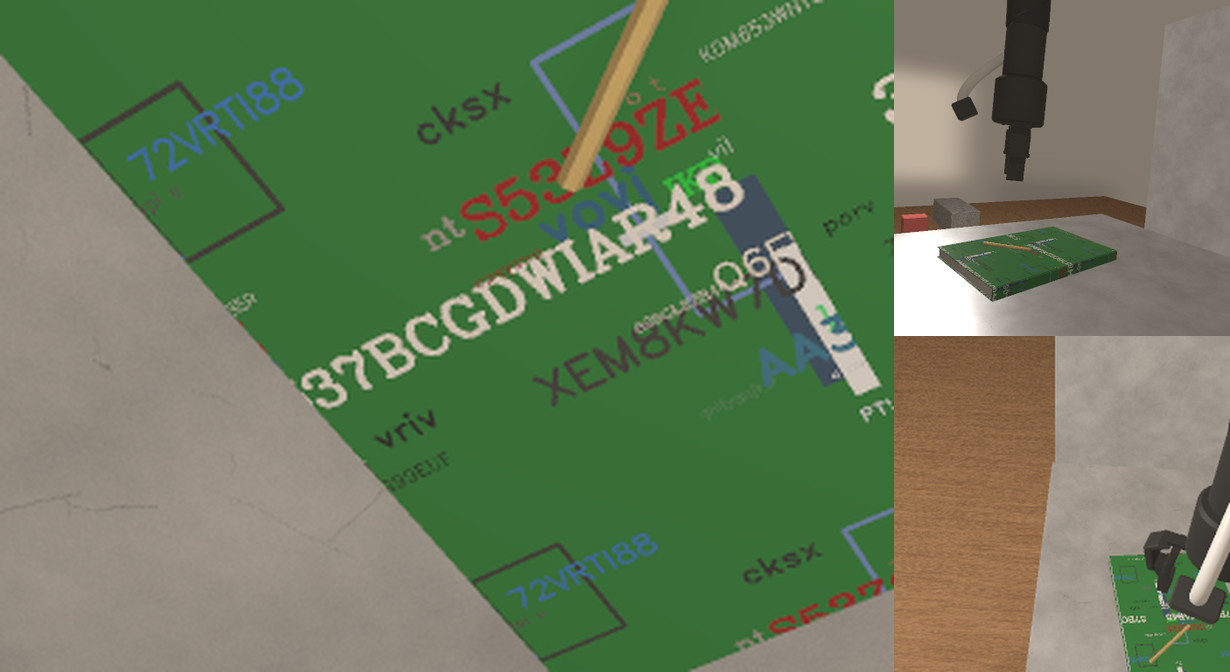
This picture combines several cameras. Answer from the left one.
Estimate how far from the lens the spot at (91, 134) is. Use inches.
around 8.3in
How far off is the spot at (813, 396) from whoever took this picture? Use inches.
around 8.8in
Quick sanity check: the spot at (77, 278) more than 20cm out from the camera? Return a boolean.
true
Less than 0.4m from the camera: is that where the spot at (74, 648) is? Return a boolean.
true
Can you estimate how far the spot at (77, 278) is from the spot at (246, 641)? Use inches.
around 4.0in
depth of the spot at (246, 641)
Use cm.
around 30.1cm
